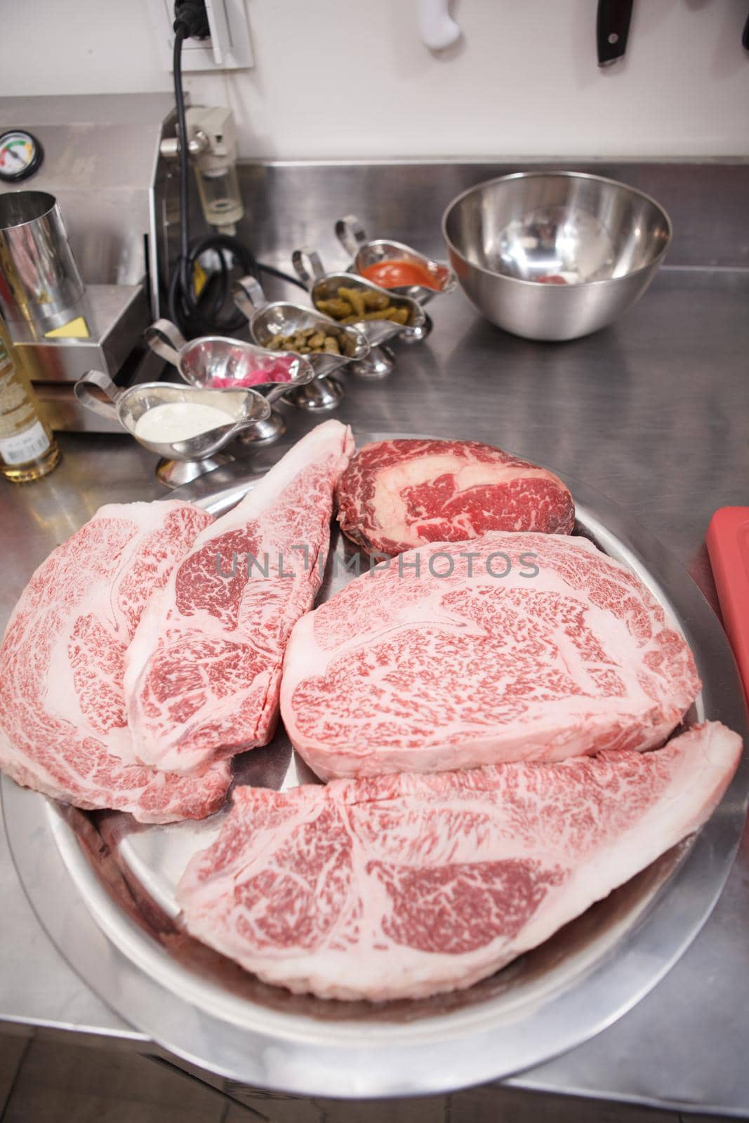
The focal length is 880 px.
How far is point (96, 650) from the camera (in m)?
0.557
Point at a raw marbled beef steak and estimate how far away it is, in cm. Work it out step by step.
Location: (483, 660)
Opposite edges: (284, 683), (681, 639)
Apparent span = √((681 - 284)² + (683 - 639)²) = 399 px
Actual span ≈ 24.1 cm
Depth = focal length · actual span / apparent span = 880 · 24.1 / 399 = 53.2 cm
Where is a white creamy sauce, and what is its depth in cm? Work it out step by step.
Location: (180, 421)
Opposite edges: (135, 427), (230, 415)
Apparent span = √((230 - 135)² + (427 - 415)²) = 96 px
Actual span ≈ 7.6 cm
Depth = focal length · actual span / apparent span = 880 · 7.6 / 96 = 69.7 cm
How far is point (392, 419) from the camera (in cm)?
77.5
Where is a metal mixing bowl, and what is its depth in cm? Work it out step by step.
Location: (555, 250)
Opposite edges: (449, 250), (667, 248)
Apparent span = √((667 - 449)² + (250 - 248)²) = 218 px
Actual span ≈ 20.7 cm
Depth = focal length · actual span / apparent span = 880 · 20.7 / 218 = 83.6 cm
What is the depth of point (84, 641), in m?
0.559
